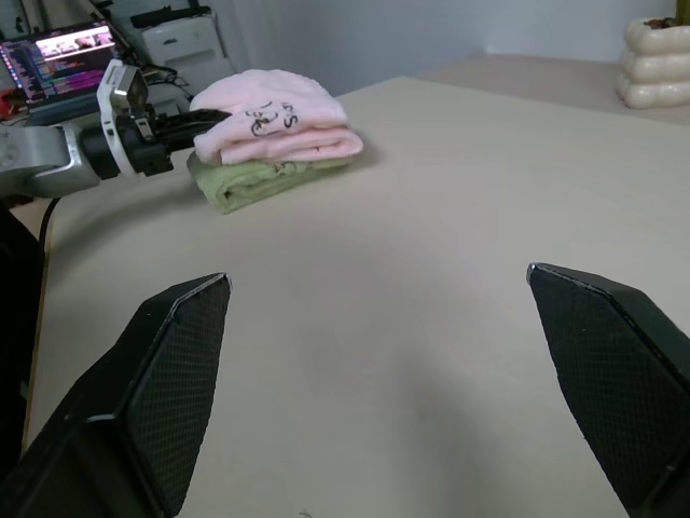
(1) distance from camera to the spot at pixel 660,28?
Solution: 45.1 cm
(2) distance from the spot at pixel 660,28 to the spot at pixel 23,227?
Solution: 70.1 cm
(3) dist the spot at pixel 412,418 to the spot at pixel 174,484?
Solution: 14.8 cm
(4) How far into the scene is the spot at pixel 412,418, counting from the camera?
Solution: 19.7 cm
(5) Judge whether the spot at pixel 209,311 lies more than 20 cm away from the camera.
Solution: No
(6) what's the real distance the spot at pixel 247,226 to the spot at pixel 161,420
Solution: 34.8 cm
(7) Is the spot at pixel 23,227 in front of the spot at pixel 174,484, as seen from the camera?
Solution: No
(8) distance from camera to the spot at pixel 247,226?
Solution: 40.2 cm
